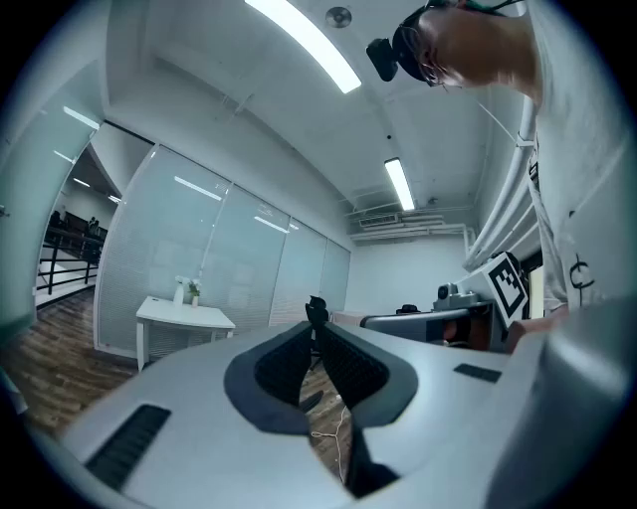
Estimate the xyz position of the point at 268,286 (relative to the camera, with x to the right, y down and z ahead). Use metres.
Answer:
(-0.721, 0.489, 2.019)

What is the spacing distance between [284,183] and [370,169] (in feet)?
4.777

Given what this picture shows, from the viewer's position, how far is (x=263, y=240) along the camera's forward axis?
1.990 meters

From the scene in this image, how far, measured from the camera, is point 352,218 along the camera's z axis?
3.725 meters

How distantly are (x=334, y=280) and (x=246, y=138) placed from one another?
9.986 feet

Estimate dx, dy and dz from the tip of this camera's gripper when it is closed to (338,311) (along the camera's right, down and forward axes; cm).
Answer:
(43.7, 132.2, 319.4)

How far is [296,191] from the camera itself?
7.998ft

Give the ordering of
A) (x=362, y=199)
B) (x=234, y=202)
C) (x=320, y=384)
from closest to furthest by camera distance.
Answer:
1. (x=320, y=384)
2. (x=234, y=202)
3. (x=362, y=199)

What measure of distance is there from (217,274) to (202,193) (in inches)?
37.29

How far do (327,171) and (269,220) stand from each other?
1.399m

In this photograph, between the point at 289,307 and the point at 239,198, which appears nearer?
the point at 239,198

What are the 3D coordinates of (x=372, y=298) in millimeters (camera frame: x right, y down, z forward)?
(1199, 1055, 3202)

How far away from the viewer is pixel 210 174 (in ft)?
4.663

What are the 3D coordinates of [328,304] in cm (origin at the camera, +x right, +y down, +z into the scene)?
(19.7, 110.9, 305.2)

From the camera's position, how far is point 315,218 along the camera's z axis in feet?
9.152

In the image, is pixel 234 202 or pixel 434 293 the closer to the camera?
pixel 234 202

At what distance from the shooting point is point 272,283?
2072 mm

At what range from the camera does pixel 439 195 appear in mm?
2319

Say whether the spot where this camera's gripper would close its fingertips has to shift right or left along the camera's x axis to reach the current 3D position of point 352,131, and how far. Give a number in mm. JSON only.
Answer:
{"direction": "right", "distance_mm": 446}

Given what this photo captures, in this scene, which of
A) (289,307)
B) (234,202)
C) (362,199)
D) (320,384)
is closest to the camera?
(320,384)

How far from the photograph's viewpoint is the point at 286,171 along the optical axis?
7.451 ft

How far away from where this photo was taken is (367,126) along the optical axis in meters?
1.581

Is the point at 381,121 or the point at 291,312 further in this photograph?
the point at 291,312

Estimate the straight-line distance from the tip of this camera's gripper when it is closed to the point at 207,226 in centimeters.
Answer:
186.6

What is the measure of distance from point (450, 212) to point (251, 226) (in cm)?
369.2

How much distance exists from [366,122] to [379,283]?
3.017 meters

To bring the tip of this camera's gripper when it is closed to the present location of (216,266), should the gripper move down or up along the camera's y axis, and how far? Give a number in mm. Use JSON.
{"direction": "down", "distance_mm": 115}
